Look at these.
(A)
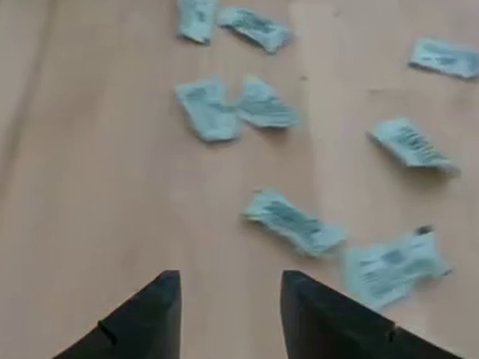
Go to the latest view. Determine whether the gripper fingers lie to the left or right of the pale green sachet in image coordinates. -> left
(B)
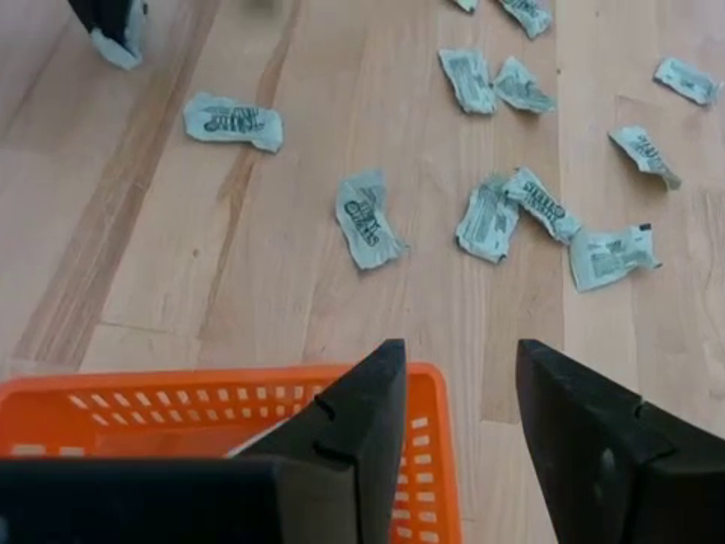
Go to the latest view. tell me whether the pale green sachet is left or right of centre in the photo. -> right
